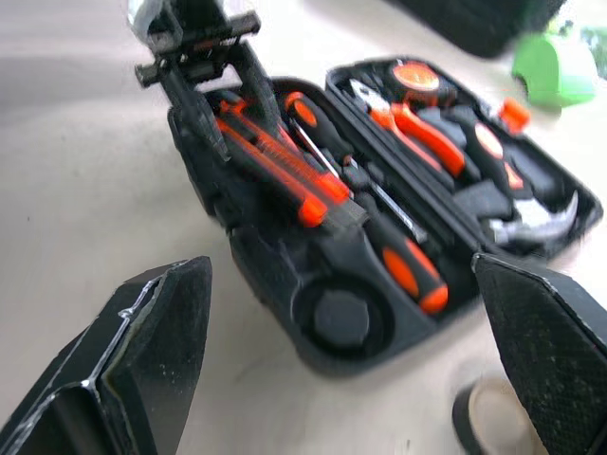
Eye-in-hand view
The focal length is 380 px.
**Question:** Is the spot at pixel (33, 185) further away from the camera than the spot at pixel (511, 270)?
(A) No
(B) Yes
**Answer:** B

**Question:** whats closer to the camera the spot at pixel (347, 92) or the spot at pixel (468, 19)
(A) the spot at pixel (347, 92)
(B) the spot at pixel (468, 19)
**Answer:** A

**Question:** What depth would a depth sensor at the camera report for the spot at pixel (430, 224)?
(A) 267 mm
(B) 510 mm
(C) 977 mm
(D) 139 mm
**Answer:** A

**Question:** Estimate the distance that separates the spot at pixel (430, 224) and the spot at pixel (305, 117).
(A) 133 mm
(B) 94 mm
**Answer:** A

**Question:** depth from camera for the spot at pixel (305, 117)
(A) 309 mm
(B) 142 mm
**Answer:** A

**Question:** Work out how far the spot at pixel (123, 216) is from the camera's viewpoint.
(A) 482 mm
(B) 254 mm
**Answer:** B

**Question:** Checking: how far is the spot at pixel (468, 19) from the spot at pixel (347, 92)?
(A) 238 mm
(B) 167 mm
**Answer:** A

